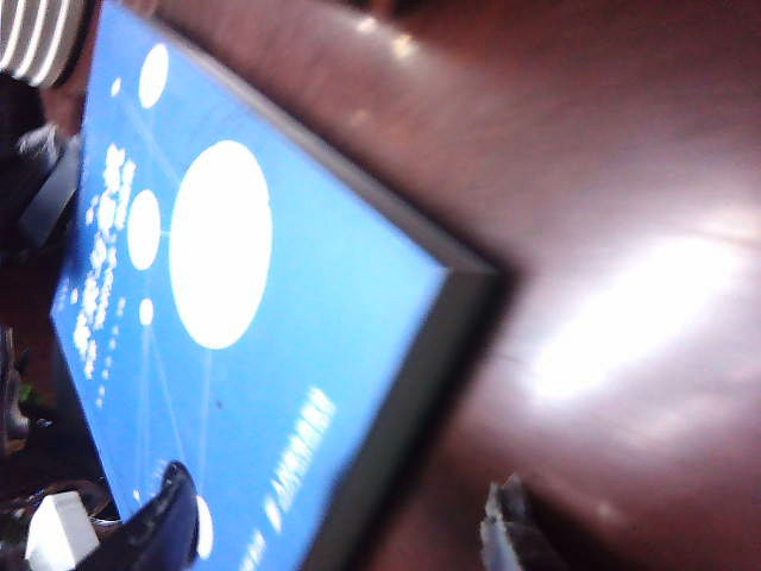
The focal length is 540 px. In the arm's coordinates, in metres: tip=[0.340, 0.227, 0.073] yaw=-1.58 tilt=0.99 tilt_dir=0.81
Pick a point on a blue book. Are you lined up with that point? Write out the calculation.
Blue book: at (263, 318)
Going straight down, the gripper lands at: (447, 466)
Error right in the picture ≈ -0.041 m
Error up in the picture ≈ 0.030 m
Picture right, in the arm's axes = (cos(yaw), sin(yaw)) = (cos(-1.58), sin(-1.58)) = (-0.009, -1.000)
Picture up, in the arm's axes = (-sin(yaw), cos(yaw)) = (1.000, -0.009)
Move = error right * picture right + error up * picture up = -0.041 * (-0.009, -1.000) + 0.030 * (1.000, -0.009) = (0.030, 0.041) m
New position = tip + move = (0.340, 0.227) + (0.030, 0.041) = (0.370, 0.268) m
Distance to move = sqrt(0.030^2 + 0.041^2) = 0.051 m
Lined up (within 0.02 m)? 0.051 >= 0.02, so no
